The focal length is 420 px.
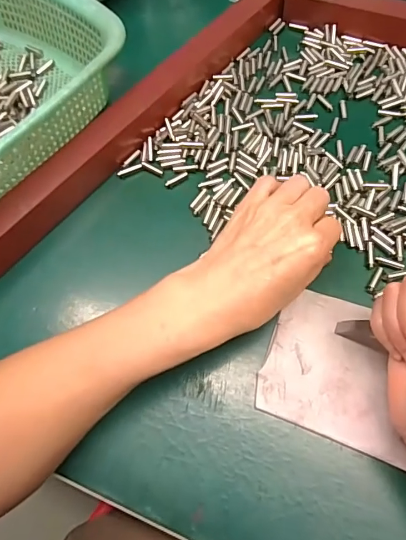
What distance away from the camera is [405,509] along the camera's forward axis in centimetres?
26.7

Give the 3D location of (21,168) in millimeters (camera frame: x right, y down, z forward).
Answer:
(-139, -81, 325)

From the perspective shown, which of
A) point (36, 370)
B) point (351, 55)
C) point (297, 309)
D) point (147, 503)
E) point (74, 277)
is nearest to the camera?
point (36, 370)

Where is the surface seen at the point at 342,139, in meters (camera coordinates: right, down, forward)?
(0.124, -0.117, 0.355)

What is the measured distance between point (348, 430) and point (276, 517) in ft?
0.212

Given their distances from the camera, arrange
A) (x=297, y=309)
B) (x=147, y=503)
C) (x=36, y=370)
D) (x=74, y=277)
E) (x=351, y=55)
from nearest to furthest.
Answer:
(x=36, y=370) → (x=147, y=503) → (x=297, y=309) → (x=74, y=277) → (x=351, y=55)

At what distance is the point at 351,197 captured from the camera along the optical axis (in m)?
0.334

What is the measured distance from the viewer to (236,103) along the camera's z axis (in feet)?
1.225

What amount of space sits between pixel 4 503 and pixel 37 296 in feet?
0.442

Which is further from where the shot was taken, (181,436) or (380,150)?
(380,150)

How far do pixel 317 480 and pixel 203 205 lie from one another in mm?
200

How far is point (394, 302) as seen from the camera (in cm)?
24.0

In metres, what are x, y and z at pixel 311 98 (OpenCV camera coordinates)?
(0.103, -0.163, 0.370)

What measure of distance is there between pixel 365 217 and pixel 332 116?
106 millimetres

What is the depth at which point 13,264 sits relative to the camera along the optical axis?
0.333 metres

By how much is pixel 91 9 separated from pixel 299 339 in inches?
12.08

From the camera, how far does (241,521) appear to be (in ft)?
0.890

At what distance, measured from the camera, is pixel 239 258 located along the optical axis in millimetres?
257

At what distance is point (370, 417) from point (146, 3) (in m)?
0.493

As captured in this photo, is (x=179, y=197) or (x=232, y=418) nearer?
(x=232, y=418)

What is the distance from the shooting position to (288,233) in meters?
0.257

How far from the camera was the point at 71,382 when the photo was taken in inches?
9.72

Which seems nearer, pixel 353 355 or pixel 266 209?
pixel 266 209
